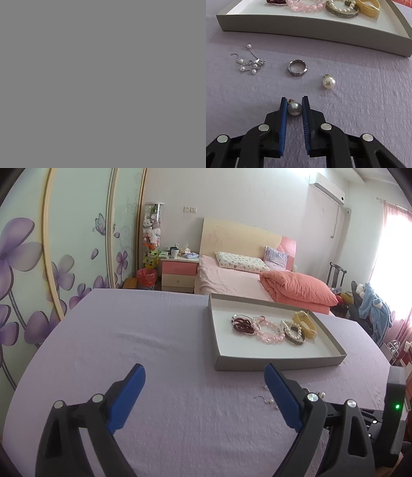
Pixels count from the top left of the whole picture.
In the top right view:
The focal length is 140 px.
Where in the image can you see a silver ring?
(298,67)

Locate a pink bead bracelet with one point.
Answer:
(306,3)

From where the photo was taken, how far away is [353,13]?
0.691 feet

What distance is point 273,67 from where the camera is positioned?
0.506ft

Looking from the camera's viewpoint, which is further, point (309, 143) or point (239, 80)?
point (239, 80)

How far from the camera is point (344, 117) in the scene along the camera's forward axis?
126mm

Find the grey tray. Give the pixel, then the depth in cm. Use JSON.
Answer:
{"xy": [316, 34], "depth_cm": 17.3}

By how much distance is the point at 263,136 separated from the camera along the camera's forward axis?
0.07 meters

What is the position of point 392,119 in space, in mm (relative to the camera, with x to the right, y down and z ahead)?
(91, 41, 124)

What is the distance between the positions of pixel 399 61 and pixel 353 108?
0.373 ft

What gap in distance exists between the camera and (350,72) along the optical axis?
0.15 m

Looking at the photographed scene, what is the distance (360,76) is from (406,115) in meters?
0.08

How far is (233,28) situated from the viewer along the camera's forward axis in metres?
0.18

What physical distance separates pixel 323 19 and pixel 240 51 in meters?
0.12

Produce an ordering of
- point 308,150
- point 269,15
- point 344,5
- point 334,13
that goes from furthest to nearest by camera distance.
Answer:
point 344,5 → point 334,13 → point 269,15 → point 308,150

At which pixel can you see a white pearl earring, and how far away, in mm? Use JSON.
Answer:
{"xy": [328, 82], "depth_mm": 137}

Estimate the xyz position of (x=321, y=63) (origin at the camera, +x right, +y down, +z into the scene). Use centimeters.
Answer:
(1.5, -2.3, 16.0)

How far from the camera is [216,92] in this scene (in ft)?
0.43

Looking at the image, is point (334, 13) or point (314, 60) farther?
point (334, 13)

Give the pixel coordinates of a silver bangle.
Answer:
(341, 14)

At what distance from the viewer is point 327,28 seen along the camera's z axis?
16.1cm

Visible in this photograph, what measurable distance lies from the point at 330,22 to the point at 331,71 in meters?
0.06

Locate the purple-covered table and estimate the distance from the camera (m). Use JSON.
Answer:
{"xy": [383, 122], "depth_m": 0.123}
